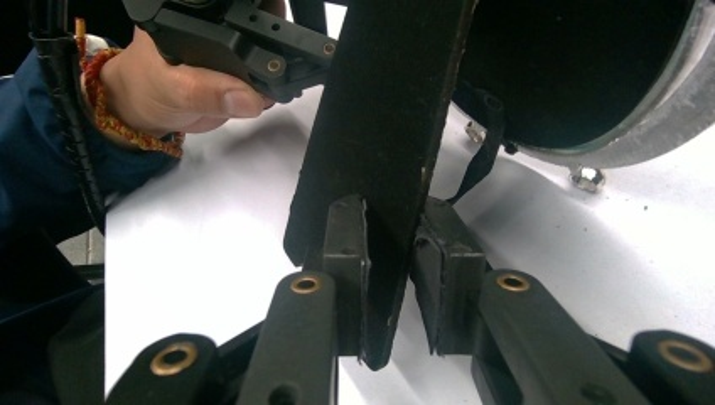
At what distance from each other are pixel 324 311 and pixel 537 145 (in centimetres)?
10.1

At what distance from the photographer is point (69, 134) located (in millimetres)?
238

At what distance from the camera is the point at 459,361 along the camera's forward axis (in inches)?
5.09

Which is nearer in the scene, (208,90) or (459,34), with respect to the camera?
(459,34)

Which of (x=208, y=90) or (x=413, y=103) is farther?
(x=208, y=90)

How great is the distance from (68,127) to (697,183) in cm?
33.2

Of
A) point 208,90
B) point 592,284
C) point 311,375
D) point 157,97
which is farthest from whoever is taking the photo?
point 157,97

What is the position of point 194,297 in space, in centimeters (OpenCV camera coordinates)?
(-8.5, 5.0, 19.2)

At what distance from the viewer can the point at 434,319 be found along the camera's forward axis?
76 millimetres

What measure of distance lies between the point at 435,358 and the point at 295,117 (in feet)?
0.637

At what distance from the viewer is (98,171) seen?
0.869ft

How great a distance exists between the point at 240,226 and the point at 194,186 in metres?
0.068

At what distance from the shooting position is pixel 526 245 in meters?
0.147

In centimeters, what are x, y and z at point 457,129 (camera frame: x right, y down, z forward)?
(5.6, -4.0, 20.2)

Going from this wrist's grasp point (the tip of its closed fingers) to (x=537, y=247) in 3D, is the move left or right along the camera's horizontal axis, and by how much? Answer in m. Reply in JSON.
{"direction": "right", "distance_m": 0.063}

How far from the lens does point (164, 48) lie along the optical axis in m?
0.161

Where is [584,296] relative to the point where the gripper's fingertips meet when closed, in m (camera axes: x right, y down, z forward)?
(0.071, 0.027, 0.016)

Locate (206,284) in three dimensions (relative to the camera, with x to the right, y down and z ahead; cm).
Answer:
(-8.0, 4.4, 19.5)

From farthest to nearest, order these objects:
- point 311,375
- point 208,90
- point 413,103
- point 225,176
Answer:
point 225,176
point 208,90
point 413,103
point 311,375

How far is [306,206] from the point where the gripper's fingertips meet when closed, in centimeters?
3.9

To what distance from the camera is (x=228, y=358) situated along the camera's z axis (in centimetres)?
6.0

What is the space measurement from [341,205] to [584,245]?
0.102m

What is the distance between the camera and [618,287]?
0.126 metres

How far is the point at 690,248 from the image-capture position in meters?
0.126

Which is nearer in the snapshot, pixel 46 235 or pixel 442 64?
pixel 442 64

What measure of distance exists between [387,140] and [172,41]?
11.5 centimetres

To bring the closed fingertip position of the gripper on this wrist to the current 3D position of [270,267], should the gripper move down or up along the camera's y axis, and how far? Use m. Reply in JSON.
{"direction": "down", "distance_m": 0.027}
